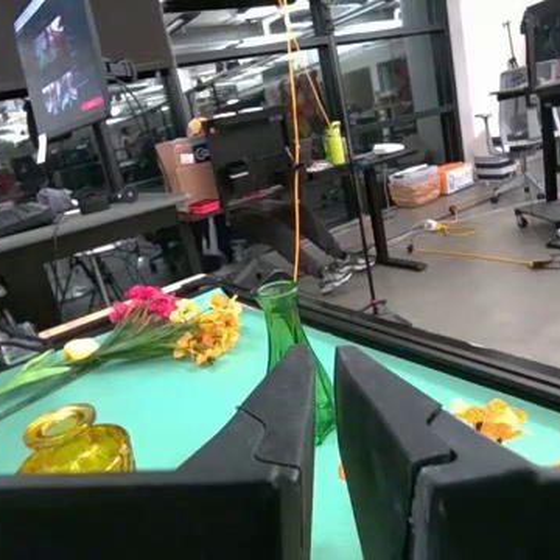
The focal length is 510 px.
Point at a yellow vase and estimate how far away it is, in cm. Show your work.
Location: (80, 445)
Opposite edges: (24, 439), (128, 439)
Span in pixels = 128 - 24 = 104 px
Actual span ≈ 6.2 cm
Distance = focal length × actual span / span in pixels = 510 × 6.2 / 104 = 30.4 cm
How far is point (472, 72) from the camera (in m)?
5.130
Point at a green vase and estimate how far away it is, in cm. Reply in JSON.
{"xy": [277, 294], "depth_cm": 35.1}
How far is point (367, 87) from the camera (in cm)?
488.8
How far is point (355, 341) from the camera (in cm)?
56.0
